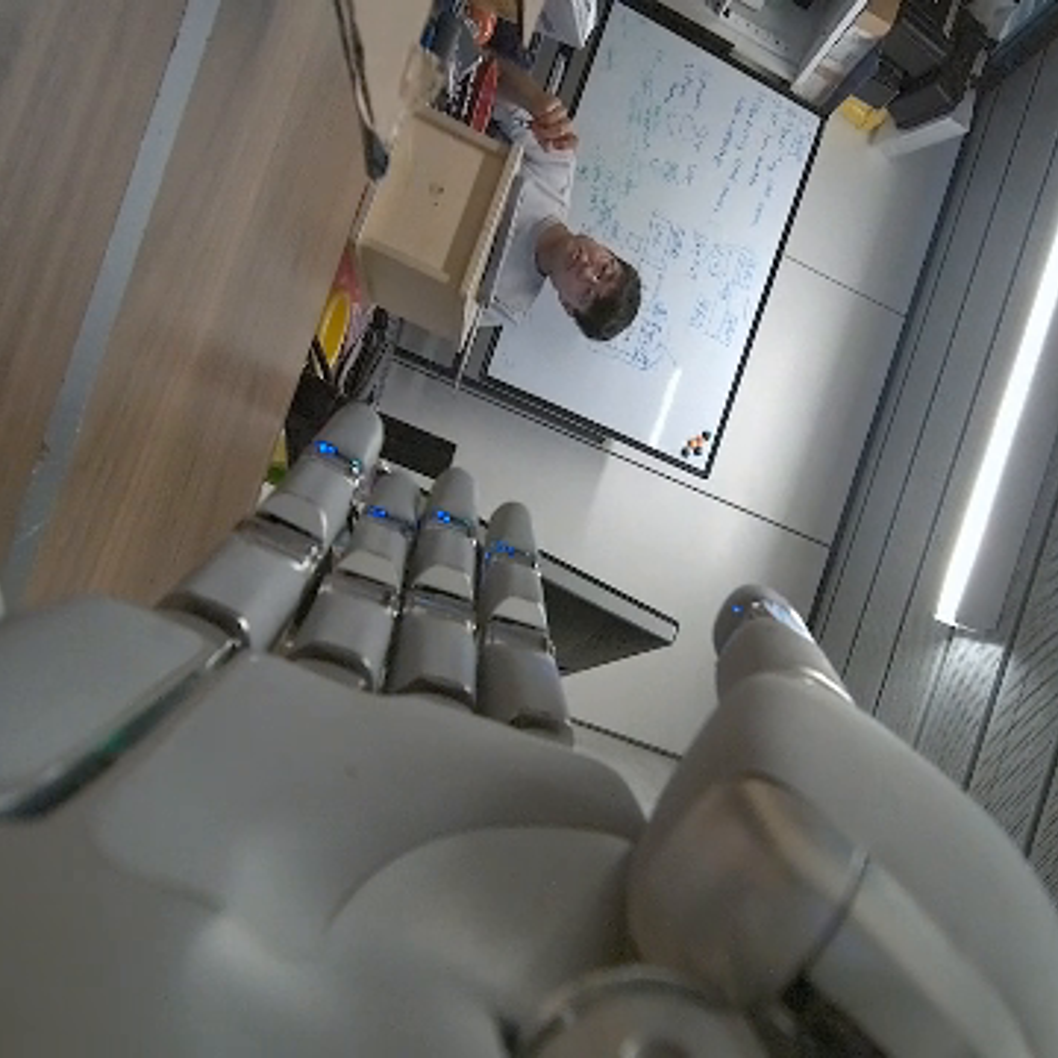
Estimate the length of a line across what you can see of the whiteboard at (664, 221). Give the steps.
Physical size ≈ 114.2 cm
Opposite edges: (595, 425), (720, 60)
Size in pixels = √((720 − 595)² + (425 − 60)²) = 386 px
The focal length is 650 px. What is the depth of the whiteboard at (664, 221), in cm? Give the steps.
Distance = focal length × physical size ÷ size in pixels = 650 × 114.2 ÷ 386 = 192.3 cm
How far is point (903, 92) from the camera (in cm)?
211.7
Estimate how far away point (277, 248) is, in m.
0.375
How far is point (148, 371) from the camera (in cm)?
28.4
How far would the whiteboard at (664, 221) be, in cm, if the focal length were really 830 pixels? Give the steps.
Distance = focal length × physical size ÷ size in pixels = 830 × 114.2 ÷ 386 = 245.6 cm
